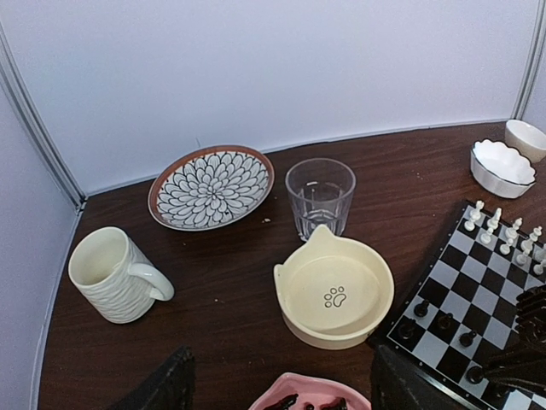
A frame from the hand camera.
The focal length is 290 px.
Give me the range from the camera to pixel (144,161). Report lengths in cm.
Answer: Around 54.0 cm.
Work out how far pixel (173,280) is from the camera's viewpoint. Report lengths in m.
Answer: It's roughly 0.362 m from the lens.
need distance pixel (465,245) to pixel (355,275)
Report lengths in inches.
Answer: Just about 6.5 in.
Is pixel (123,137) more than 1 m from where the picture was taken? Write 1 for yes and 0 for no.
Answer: 0
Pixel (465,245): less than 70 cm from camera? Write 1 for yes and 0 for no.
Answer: 1
